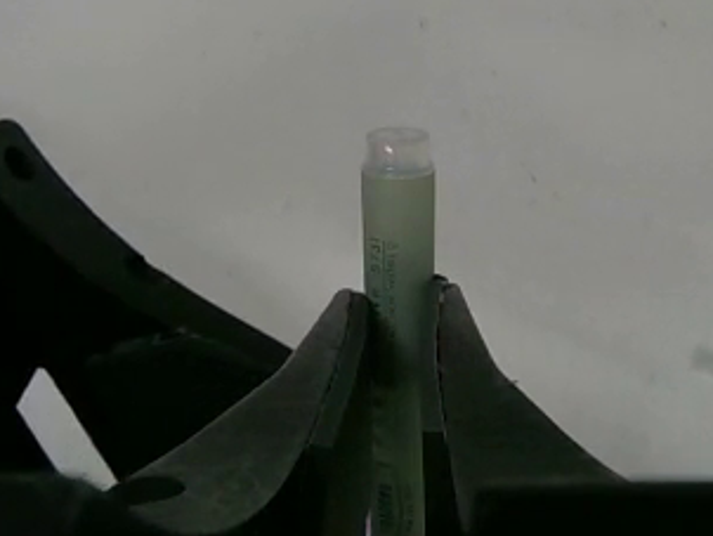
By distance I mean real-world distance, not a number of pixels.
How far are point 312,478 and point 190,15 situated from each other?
389 mm

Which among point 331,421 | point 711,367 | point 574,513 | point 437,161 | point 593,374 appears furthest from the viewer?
point 437,161

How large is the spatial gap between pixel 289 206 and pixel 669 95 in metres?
0.164

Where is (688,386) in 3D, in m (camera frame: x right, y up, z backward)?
(0.100, -0.036, -0.278)

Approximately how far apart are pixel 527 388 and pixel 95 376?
16.0 centimetres

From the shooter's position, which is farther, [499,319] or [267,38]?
[267,38]

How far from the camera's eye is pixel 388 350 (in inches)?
4.57

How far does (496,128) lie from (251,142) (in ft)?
0.400

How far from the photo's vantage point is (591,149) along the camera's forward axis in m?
0.303

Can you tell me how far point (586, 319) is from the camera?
30.1cm

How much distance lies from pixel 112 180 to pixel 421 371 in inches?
15.03

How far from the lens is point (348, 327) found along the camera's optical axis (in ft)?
0.402

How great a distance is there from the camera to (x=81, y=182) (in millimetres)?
477

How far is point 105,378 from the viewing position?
19.8 cm

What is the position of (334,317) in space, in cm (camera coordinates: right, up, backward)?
(-0.3, -0.7, -12.9)

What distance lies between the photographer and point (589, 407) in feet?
0.978

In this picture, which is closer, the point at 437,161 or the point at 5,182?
the point at 5,182

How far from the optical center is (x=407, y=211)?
137 mm

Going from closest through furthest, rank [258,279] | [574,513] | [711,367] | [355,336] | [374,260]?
[574,513], [355,336], [374,260], [711,367], [258,279]

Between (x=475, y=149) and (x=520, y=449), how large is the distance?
258 mm

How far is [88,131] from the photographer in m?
0.478

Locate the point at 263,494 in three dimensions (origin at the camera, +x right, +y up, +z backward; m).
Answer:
(-0.007, -0.017, -0.072)

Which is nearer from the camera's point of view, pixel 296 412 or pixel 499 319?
pixel 296 412
